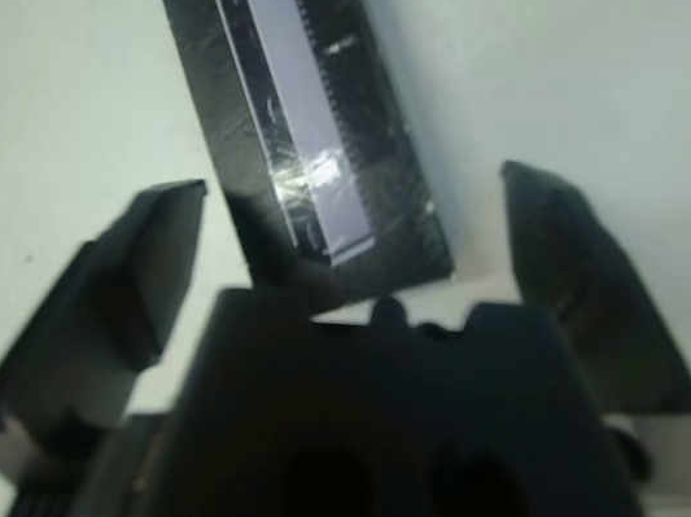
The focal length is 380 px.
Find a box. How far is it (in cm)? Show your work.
Position in the image: (324, 188)
Endpoints: (206, 141), (388, 81)
Size in pixels = √((388 - 206)² + (141 - 81)²) = 192 px
Real size ≈ 5.4 cm
Distance = focal length · real size / size in pixels = 380 · 5.4 / 192 = 10.7 cm
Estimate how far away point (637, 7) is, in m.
0.098
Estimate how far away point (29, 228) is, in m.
0.150
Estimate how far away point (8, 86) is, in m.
0.151
